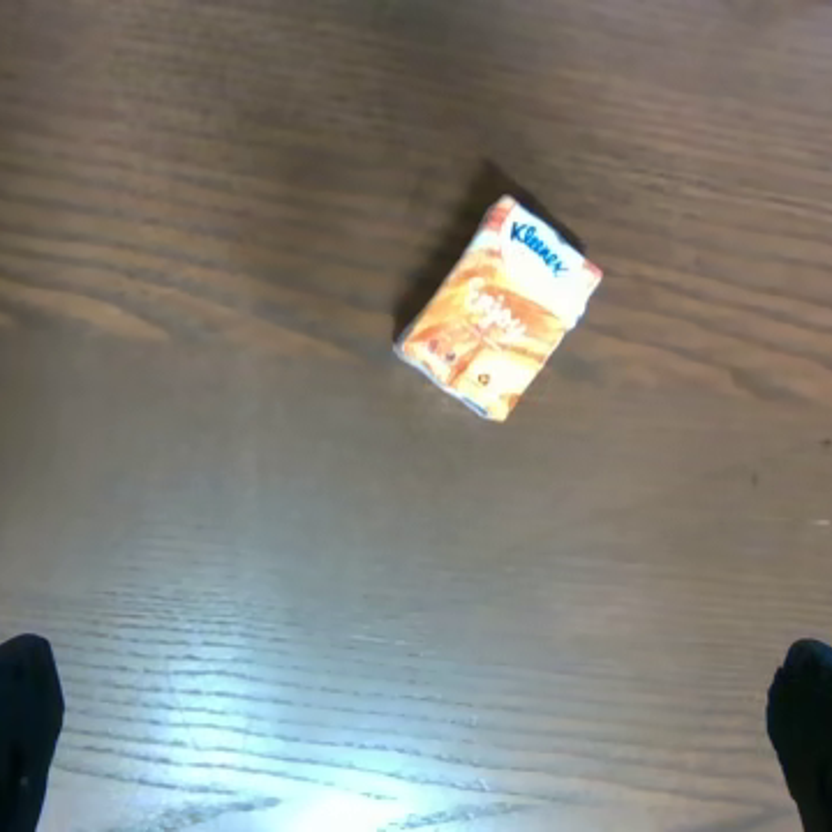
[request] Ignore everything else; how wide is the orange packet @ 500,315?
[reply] Roughly 5.0 cm
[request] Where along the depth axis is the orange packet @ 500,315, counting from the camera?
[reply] Roughly 29.0 cm
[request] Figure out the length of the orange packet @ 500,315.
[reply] Roughly 7.6 cm
